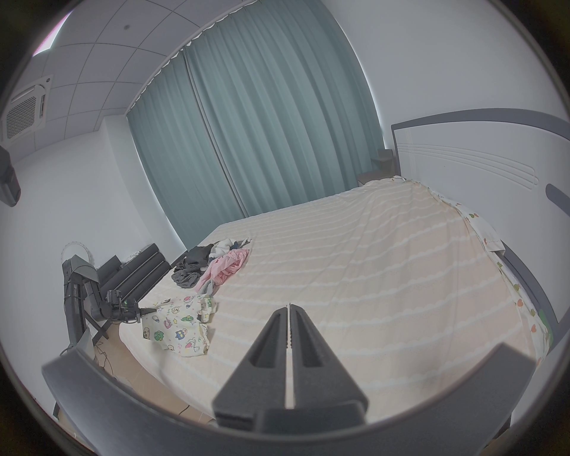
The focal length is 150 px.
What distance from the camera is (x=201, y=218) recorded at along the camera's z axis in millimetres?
2166

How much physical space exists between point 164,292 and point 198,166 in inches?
62.13

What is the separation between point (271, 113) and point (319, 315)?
169.5cm

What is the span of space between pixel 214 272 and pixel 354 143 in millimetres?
1667

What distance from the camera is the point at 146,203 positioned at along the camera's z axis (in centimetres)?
201.1

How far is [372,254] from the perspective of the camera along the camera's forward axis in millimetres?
511

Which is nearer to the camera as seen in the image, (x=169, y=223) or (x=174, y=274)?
(x=174, y=274)

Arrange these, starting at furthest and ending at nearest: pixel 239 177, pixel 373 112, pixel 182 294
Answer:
1. pixel 239 177
2. pixel 373 112
3. pixel 182 294

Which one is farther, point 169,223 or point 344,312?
point 169,223

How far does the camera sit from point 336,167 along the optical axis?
4.891 feet

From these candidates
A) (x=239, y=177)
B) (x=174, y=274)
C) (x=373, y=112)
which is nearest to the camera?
(x=174, y=274)

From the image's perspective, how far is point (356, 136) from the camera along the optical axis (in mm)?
1336

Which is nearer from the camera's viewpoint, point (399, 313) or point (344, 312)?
point (399, 313)

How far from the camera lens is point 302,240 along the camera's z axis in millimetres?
836

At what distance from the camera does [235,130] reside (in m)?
1.475

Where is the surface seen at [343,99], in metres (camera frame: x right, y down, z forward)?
(0.574, -1.251, 1.172)

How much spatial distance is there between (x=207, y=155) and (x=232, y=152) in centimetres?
35.5

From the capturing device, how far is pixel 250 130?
4.762 feet

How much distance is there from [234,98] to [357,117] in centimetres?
128.9

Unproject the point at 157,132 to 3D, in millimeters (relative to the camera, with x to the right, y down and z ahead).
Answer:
(-1867, -1394, 1609)

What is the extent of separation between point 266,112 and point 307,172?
0.766 meters

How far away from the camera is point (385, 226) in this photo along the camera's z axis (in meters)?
0.563

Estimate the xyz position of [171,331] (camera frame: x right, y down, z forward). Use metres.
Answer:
(-0.439, 0.402, 0.440)
